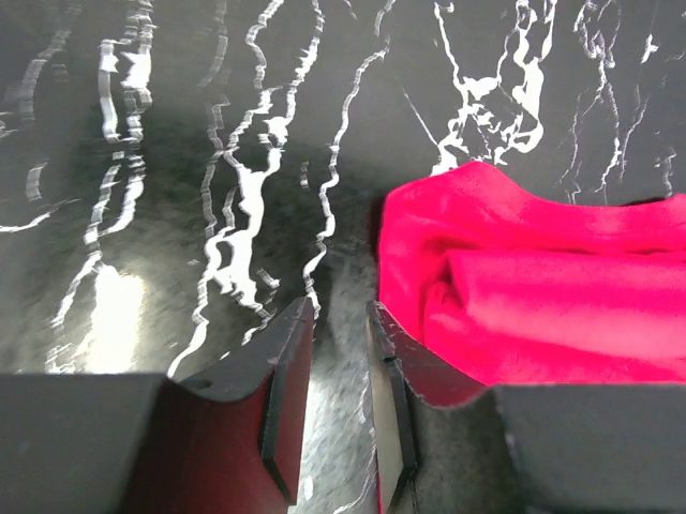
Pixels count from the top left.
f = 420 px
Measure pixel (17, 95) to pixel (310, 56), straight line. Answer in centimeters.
12.8
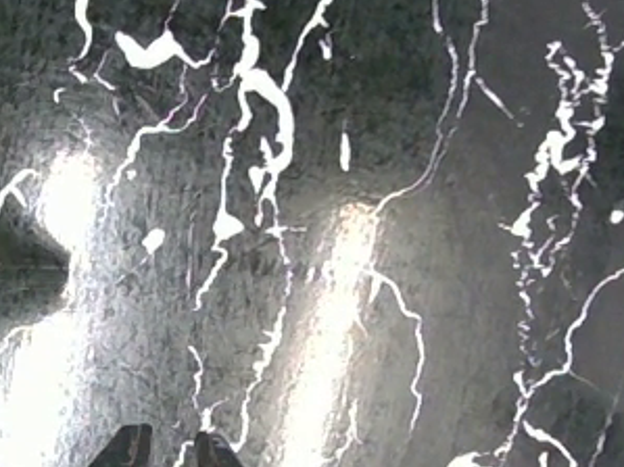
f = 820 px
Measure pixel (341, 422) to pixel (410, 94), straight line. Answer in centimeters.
9.9
